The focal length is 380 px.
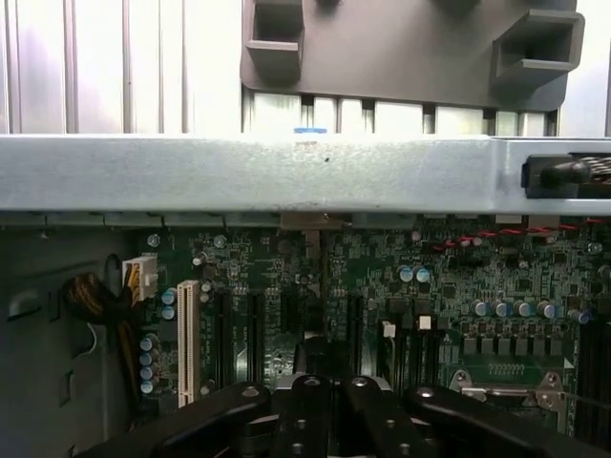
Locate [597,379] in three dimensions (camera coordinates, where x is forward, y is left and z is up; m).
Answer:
(0.228, -0.180, -0.090)

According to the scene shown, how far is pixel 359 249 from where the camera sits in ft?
0.756

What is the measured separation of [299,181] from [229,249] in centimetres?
16.0

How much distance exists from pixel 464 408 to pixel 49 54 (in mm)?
305

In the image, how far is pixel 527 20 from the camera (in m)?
0.198

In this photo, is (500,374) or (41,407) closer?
(41,407)

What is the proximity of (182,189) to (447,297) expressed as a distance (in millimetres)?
194

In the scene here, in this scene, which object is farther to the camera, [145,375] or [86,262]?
[145,375]

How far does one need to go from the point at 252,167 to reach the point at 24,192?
0.168 feet

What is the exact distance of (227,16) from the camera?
0.244 metres

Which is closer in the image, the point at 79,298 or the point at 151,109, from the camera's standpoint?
the point at 79,298

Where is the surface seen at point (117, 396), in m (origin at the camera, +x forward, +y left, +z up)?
(0.223, 0.112, -0.098)

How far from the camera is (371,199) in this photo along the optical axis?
0.080 m

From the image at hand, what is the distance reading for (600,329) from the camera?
225mm

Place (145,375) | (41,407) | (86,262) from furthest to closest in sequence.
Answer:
(145,375) > (86,262) > (41,407)

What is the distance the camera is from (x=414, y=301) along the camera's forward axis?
0.228 m

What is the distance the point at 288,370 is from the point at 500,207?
0.186 meters

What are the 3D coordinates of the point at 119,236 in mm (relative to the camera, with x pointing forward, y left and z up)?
(225, 111, -1)

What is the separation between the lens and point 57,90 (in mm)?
246

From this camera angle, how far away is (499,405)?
0.230 metres

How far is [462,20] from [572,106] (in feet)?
0.297

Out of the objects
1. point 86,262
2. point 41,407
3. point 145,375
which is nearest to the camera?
point 41,407

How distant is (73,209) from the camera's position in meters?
0.083
